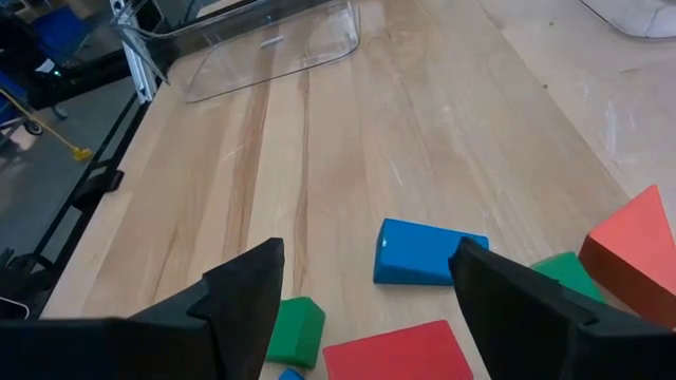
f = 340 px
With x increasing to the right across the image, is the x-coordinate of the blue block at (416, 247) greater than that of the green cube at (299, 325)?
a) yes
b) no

a)

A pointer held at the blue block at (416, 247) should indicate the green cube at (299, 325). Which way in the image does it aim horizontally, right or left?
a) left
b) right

a)

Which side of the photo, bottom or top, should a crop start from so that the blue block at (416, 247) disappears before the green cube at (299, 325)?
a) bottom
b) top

b)

